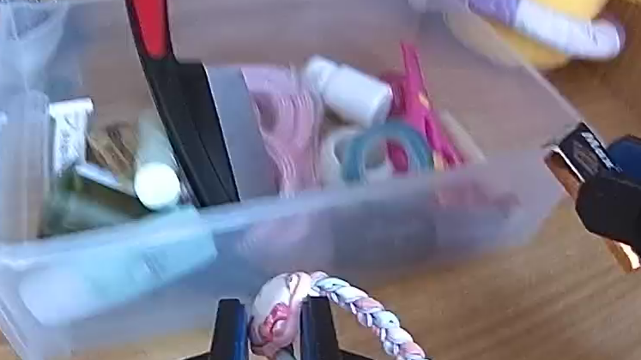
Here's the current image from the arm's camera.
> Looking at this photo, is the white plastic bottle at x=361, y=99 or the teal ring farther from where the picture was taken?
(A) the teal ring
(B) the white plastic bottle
(B) the white plastic bottle
